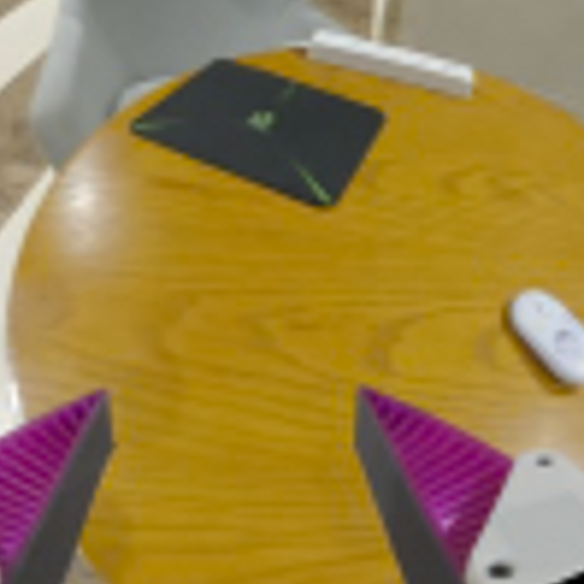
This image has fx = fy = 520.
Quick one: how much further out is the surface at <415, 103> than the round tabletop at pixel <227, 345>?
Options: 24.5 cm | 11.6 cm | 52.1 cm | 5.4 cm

24.5 cm

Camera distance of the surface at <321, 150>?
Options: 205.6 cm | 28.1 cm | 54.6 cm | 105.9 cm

54.6 cm

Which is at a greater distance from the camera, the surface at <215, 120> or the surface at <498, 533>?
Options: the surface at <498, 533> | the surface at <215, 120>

the surface at <215, 120>

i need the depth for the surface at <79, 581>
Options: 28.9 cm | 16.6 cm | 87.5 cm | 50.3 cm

87.5 cm

